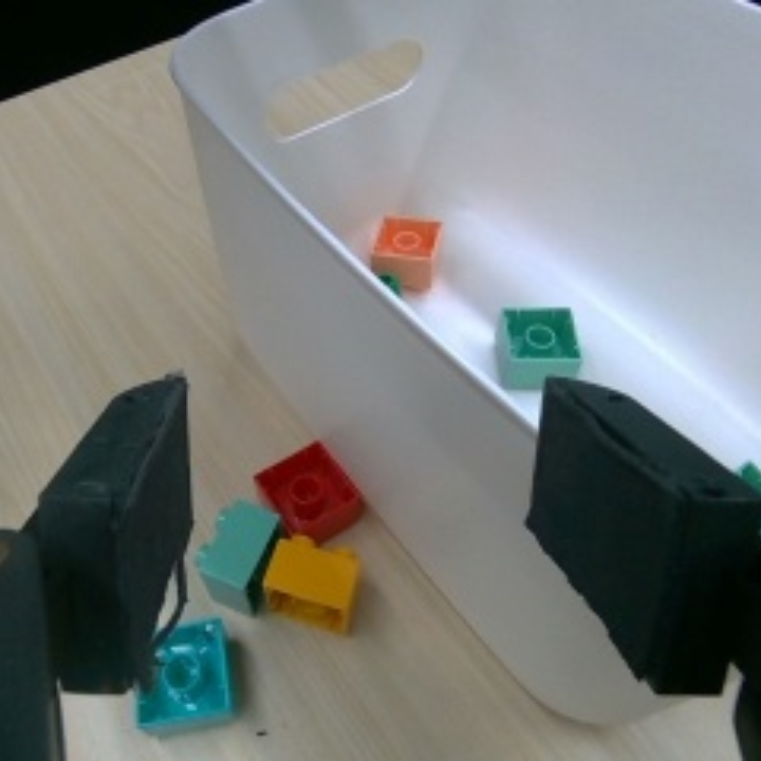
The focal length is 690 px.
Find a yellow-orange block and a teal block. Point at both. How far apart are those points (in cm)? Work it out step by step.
Yellow-orange block: pixel (312, 581), depth ≈ 24.3 cm
Teal block: pixel (236, 553), depth ≈ 25.0 cm
Offset across the image ≈ 2.9 cm
Depth offset = 25.0 - 24.3 = 0.7 cm
Straight-line distance = √(offset across the image² + depth offset²) = √(2.9² + 0.7²) = 3.0 cm
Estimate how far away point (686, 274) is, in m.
0.300
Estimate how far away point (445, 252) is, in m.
0.371
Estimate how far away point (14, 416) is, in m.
0.330
